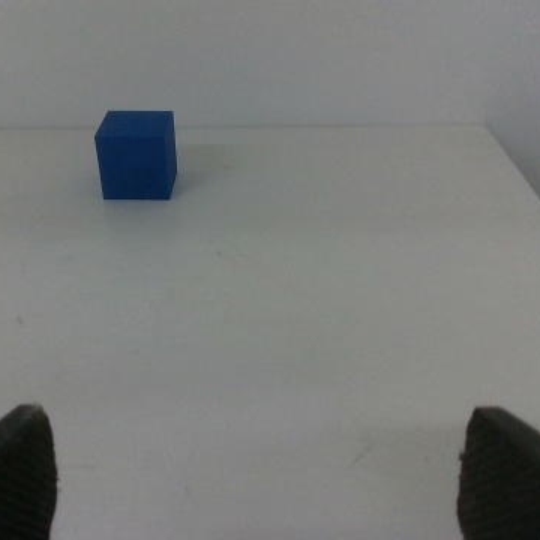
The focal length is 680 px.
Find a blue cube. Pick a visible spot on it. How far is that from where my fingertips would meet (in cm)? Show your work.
Where the fingertips would meet: at (261, 449), depth ≈ 11.9 cm
Blue cube: at (137, 153), depth ≈ 49.5 cm
Ahead = object depth - fingertip depth = 49.5 - 11.9 = 37.6 cm
Right of the fingertips ≈ -7.0 cm
Down from the fingertips ≈ -11.5 cm
Straight-line distance = sqrt(ahead^2 + right^2 + down^2) = sqrt(37.6^2 + (-7.0)^2 + (-11.5)^2) = 39.9 cm
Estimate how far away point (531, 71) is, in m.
0.607
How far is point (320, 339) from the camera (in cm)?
37.5
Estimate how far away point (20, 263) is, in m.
0.447
